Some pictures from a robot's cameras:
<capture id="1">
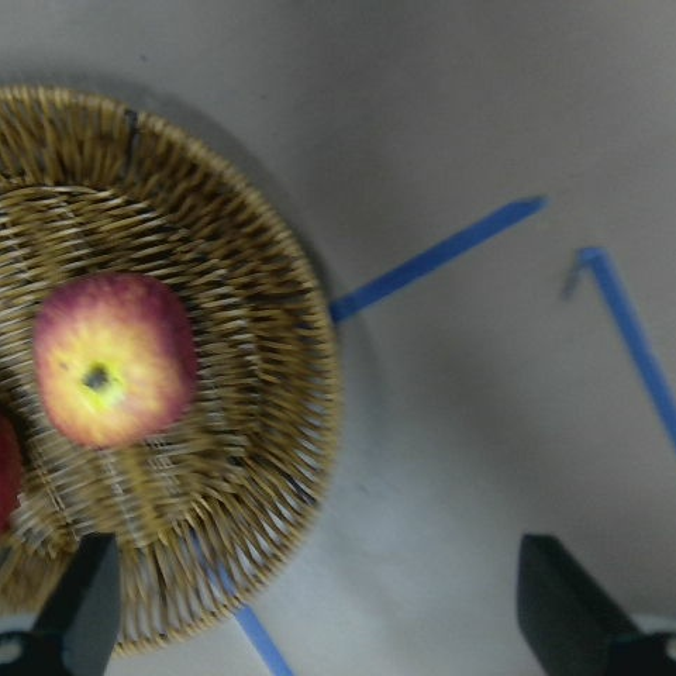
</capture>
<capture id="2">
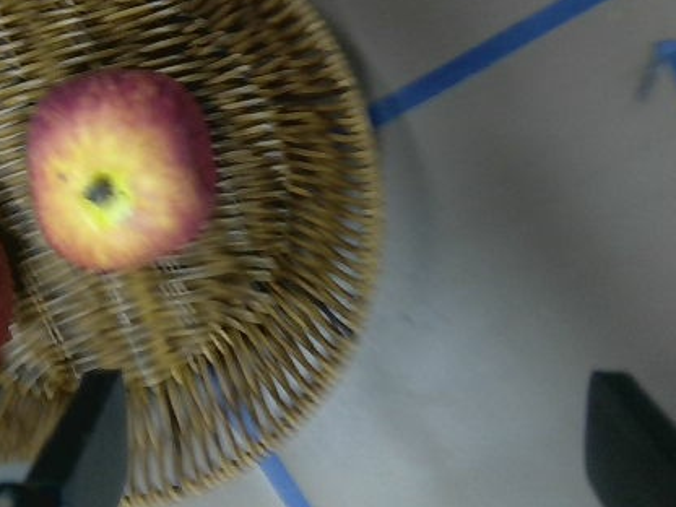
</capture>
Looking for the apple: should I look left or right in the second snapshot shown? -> Left
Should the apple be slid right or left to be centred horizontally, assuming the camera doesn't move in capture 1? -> Right
